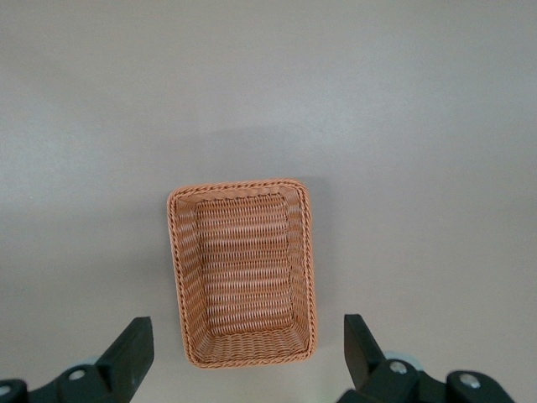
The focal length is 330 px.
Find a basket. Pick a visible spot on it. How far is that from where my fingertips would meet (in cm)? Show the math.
Where the fingertips would meet: at (249, 321), depth ≈ 16.4 cm
Basket: at (241, 234), depth ≈ 62.0 cm
Forward = object depth − fingertip depth = 62.0 − 16.4 = 45.6 cm
Right of the fingertips ≈ -4.5 cm
Down from the fingertips ≈ 0.1 cm
Straight-line distance = √(forward² + right² + down²) = √(45.6² + (-4.5)² + 0.1²) = 45.8 cm
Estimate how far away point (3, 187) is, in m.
0.606
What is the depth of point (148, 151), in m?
0.597
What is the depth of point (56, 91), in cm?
58.1
